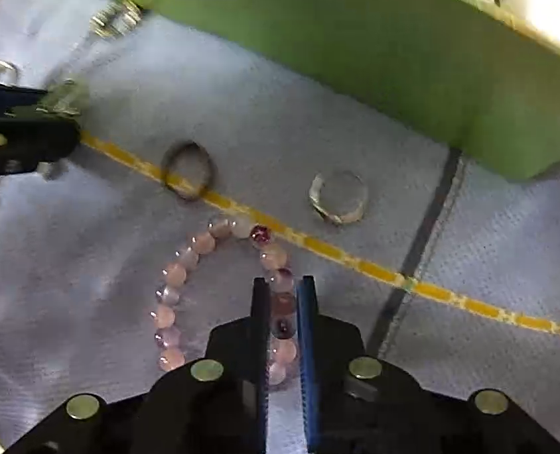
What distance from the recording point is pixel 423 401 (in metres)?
0.071

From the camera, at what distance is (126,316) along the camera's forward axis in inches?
5.07

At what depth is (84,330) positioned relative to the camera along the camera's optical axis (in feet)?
0.416

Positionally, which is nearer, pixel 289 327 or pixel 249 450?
pixel 249 450

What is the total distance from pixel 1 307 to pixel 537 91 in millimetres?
191

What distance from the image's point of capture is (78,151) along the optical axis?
0.140 meters

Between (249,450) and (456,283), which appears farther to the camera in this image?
(456,283)

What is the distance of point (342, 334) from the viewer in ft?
0.314

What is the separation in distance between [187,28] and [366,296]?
123 millimetres

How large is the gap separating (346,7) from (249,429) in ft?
0.346

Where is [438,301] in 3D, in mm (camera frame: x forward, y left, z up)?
(129, -53, -26)

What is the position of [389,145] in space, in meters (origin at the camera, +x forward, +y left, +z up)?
(0.139, -0.039, 0.029)

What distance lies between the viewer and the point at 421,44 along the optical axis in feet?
0.324

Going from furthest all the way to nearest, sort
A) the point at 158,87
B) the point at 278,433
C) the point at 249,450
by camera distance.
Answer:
the point at 158,87
the point at 278,433
the point at 249,450

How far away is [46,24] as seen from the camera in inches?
5.86

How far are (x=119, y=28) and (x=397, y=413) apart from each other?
6.65 inches

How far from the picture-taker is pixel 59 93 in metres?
0.141

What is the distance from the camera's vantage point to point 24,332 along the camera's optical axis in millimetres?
125

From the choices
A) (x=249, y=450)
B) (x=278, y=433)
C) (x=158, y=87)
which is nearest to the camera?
(x=249, y=450)

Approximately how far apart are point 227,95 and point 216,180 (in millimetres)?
33

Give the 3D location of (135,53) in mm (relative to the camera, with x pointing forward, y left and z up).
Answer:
(146, 59, 69)

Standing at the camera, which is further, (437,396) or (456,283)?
(456,283)

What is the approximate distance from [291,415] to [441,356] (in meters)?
0.053
